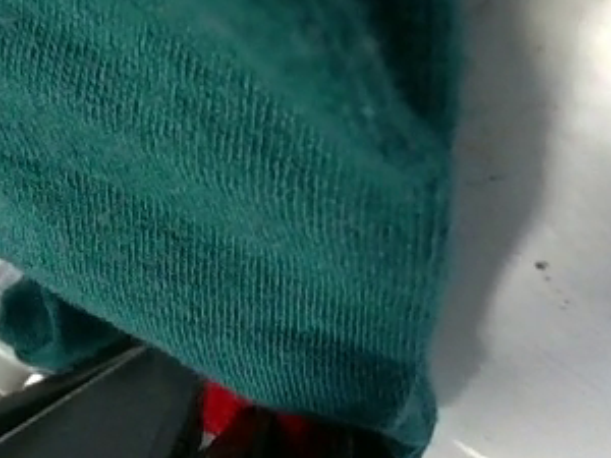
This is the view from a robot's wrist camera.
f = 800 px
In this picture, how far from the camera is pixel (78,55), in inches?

Roughly 2.9 inches from the viewpoint.

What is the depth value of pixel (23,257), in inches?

Roughly 3.9 inches from the viewpoint.

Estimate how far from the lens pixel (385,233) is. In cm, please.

About 7.4 centimeters from the camera.

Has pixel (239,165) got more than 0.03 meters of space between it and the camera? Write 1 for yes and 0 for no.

1

